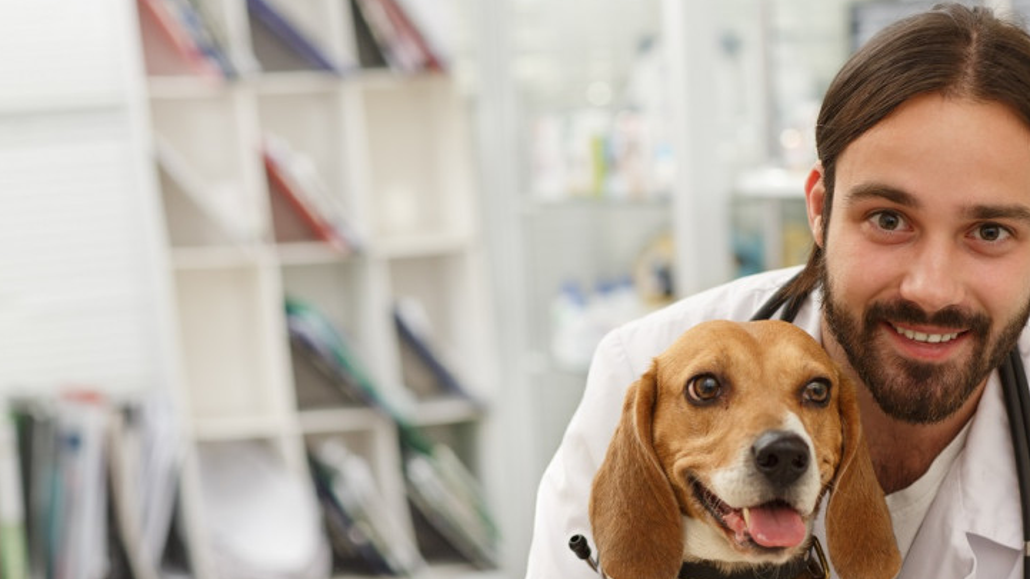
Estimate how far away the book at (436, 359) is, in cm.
374.4
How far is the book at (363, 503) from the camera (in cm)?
362.3
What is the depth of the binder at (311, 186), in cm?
356.2
